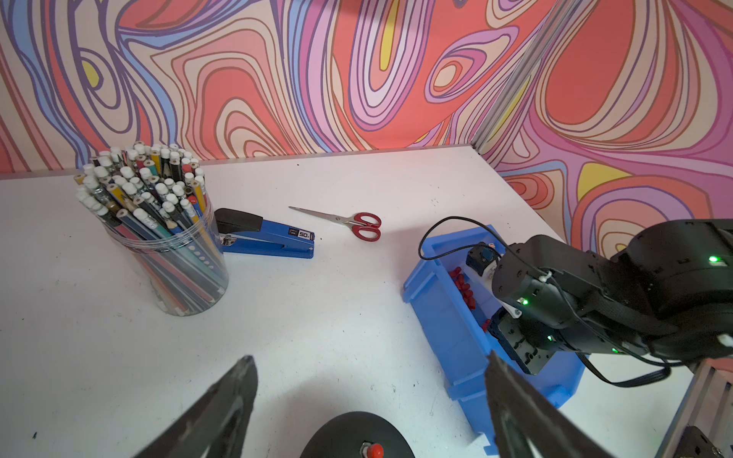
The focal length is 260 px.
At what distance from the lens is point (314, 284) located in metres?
0.40

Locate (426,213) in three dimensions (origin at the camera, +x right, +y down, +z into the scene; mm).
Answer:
(133, -25, 585)

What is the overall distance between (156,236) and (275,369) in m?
0.20

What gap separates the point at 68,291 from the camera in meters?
0.31

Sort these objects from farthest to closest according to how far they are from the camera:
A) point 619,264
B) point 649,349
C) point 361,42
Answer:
point 361,42 → point 619,264 → point 649,349

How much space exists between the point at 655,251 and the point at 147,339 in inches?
20.61

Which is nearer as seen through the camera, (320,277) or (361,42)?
(320,277)

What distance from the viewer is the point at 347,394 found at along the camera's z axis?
0.32m

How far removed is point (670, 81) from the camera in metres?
0.52

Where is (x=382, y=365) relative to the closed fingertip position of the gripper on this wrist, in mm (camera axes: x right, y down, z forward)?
(20, 132, 260)

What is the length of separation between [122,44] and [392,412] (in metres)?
0.59

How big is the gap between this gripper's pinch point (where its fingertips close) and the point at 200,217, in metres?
0.23

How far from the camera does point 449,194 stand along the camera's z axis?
656 mm

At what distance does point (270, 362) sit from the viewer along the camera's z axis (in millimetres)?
321

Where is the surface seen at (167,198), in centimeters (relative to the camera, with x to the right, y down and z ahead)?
(-16.3, -2.0, 20.8)

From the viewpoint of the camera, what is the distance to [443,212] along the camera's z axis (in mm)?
607

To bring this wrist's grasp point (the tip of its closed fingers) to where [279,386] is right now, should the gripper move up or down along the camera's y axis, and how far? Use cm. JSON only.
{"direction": "down", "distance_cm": 13.2}

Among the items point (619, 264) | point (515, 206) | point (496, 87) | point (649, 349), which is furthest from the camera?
point (496, 87)

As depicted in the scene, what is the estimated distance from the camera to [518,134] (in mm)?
799

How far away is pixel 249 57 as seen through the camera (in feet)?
1.42

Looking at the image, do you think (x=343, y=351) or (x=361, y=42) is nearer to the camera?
(x=343, y=351)

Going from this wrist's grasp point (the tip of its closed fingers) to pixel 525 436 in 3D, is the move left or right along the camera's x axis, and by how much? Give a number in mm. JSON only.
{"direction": "right", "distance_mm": 42}

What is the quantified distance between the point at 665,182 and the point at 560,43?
0.40 m

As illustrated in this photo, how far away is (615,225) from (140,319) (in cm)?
95.2

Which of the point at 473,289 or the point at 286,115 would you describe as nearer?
the point at 473,289

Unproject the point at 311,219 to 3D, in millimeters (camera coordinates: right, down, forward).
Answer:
(-106, -10, 483)

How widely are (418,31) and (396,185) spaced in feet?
1.00
